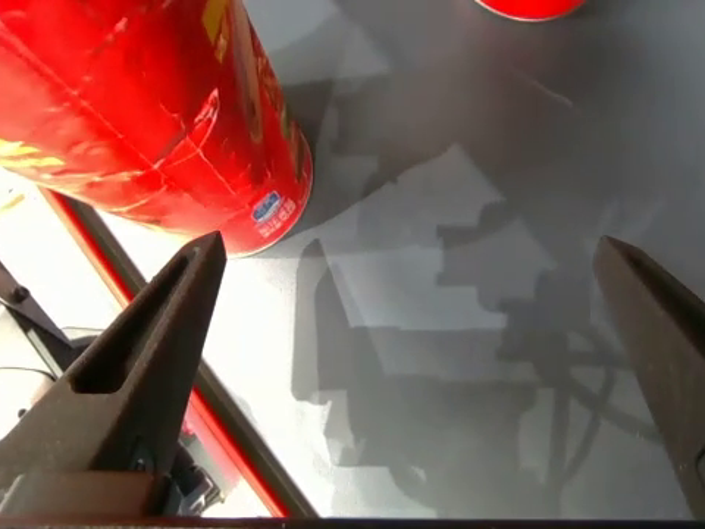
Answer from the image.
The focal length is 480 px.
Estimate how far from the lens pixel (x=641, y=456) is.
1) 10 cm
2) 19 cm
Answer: 2
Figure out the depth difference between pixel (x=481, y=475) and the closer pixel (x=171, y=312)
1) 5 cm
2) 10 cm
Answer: 2
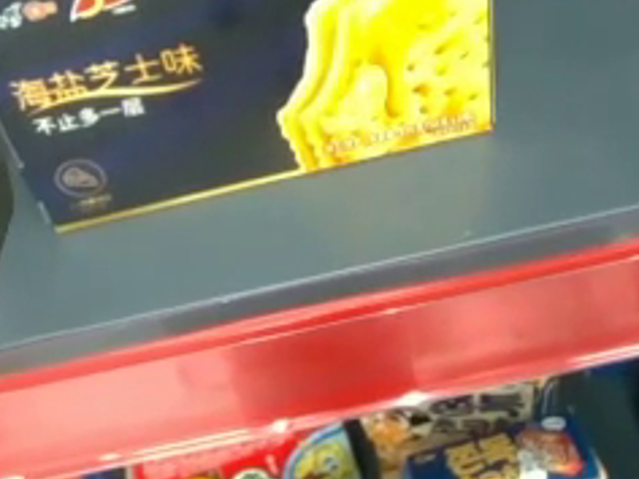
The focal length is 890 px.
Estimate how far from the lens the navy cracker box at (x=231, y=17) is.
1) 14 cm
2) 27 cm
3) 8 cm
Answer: 2
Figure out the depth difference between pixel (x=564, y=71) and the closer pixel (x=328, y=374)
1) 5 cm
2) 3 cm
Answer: 1
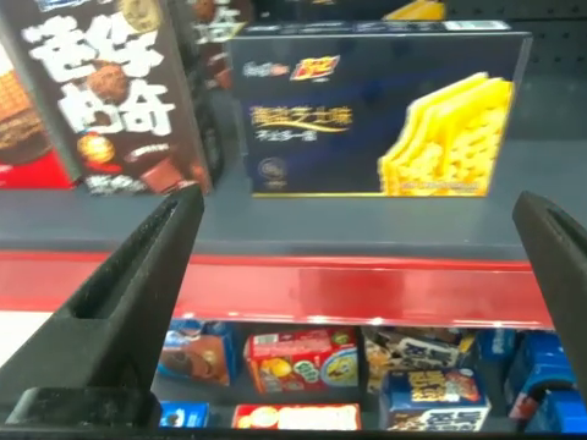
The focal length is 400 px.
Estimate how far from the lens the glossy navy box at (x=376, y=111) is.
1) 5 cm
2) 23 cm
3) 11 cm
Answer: 2
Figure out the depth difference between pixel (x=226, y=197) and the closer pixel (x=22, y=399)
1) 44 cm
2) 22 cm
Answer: 2
